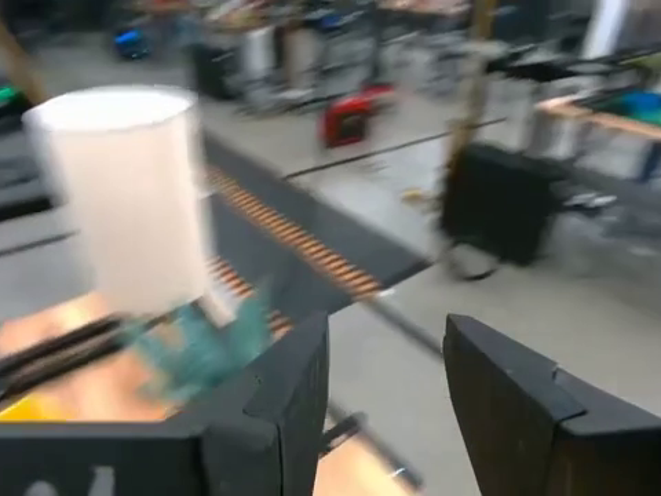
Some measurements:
Q: Which way is the white cylinder at (112, 132) from the fingertips, left or right, and how far? (in millimetres) Roughly is fine. Return JSON. Use signs: + is right.
A: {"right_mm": -247}
